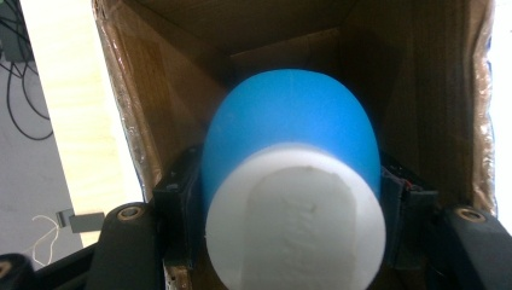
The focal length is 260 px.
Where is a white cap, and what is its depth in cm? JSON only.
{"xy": [296, 231], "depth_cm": 6.0}
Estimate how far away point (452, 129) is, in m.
0.07
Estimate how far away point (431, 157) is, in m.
0.08
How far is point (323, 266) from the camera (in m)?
0.06
